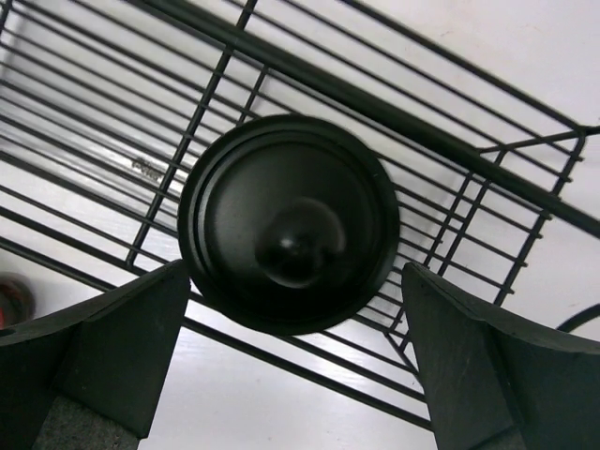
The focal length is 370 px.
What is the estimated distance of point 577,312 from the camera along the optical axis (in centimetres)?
37.6

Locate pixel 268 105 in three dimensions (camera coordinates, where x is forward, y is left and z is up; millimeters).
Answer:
(335, 36, 107)

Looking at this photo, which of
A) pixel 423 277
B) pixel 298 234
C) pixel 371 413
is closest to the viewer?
pixel 298 234

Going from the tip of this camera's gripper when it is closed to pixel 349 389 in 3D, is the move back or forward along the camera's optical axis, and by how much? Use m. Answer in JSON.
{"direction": "forward", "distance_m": 0.046}

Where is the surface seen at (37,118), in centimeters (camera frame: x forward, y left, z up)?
(32.3, 24.0, 9.2)

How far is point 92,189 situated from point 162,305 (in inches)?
10.35

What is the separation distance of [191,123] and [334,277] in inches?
5.66

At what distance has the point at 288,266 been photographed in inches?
3.82

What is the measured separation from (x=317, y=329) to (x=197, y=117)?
0.485ft

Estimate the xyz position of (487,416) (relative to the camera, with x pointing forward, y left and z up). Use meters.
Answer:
(0.077, -0.038, -0.041)

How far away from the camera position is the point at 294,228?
9.7 centimetres

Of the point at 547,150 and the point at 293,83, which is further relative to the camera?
the point at 547,150

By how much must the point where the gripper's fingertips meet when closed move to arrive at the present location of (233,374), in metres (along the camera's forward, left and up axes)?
(0.210, 0.067, -0.130)

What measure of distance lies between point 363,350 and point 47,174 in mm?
336

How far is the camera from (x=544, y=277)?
0.371m

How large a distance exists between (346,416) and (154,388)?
1.000 feet

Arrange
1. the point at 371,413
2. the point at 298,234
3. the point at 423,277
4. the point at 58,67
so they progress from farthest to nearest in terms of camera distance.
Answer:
the point at 371,413, the point at 58,67, the point at 423,277, the point at 298,234

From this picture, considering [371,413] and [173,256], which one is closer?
[173,256]

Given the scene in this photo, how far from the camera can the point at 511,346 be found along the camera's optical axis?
6.9 cm

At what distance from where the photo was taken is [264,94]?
0.334m

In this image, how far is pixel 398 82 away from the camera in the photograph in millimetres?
343

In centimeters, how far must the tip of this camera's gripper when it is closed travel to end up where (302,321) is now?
4.9

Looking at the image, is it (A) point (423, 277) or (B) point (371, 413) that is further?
(B) point (371, 413)

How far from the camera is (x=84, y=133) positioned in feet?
1.075

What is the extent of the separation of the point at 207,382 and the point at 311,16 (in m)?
0.360

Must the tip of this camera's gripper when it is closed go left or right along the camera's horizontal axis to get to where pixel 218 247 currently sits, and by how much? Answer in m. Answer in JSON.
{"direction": "left", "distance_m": 0.018}

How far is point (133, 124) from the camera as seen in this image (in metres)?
0.328
